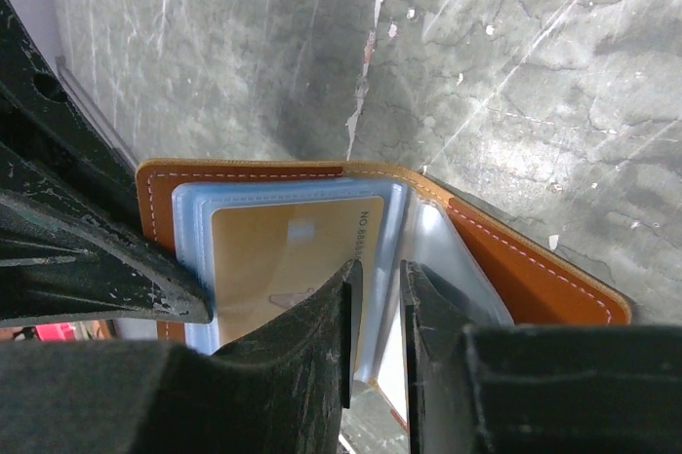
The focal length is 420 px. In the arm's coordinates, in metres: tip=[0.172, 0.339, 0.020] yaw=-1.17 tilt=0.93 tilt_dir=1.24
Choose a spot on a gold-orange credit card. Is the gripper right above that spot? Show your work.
Gold-orange credit card: at (284, 245)
Where the gripper would land: (388, 267)
Offset right in the image: about -0.012 m
Offset up in the image: about 0.015 m
Image right, in the arm's axes = (cos(yaw), sin(yaw)) = (cos(-1.17), sin(-1.17)) = (0.390, -0.921)
Image up, in the arm's axes = (-sin(yaw), cos(yaw)) = (0.921, 0.390)
Move = offset right * image right + offset up * image up = -0.012 * (0.390, -0.921) + 0.015 * (0.921, 0.390) = (0.009, 0.017) m
New position = tip + move = (0.172, 0.339) + (0.009, 0.017) = (0.181, 0.356) m
Distance to move = sqrt(0.009^2 + 0.017^2) = 0.019 m
Lined up (within 0.02 m)? 0.019 < 0.02, so yes
